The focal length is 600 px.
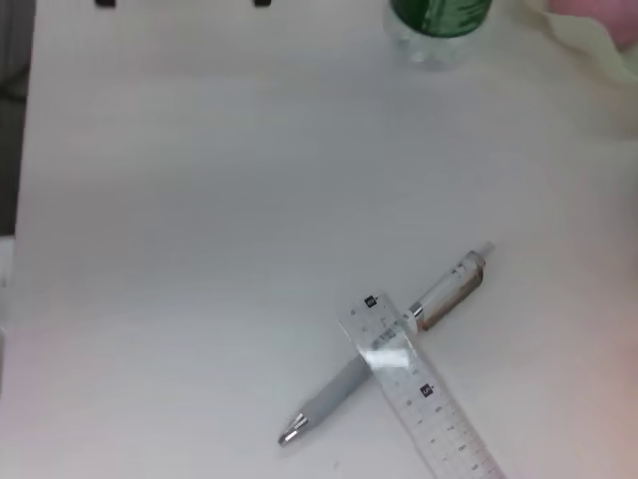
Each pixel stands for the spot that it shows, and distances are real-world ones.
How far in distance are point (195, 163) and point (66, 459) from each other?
16.0 centimetres

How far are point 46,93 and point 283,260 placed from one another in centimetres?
17.0

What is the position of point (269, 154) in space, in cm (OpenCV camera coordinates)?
(-3.2, -4.9, 34.1)

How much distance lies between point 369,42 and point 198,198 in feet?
0.49

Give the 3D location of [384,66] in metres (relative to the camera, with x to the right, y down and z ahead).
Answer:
(0.036, -0.107, 0.372)

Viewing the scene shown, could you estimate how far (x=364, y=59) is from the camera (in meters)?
0.37

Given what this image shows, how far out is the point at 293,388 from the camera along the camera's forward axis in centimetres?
29.0

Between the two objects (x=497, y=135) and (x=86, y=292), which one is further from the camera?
(x=497, y=135)

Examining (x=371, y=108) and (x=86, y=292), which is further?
(x=371, y=108)

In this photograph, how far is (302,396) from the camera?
28.9cm

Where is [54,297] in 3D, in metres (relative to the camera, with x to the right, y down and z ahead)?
(-0.134, 0.028, 0.300)

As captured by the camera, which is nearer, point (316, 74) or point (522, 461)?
point (522, 461)

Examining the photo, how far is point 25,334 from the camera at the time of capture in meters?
0.29

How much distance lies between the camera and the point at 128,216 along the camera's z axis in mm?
320

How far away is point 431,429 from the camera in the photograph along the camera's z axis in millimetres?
283

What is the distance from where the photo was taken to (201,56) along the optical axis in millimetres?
366

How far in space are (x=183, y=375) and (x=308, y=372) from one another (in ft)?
0.20

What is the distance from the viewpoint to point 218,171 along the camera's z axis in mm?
335

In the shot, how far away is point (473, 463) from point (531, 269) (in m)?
0.11

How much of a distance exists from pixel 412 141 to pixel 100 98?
181 mm

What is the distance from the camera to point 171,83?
35.6 centimetres
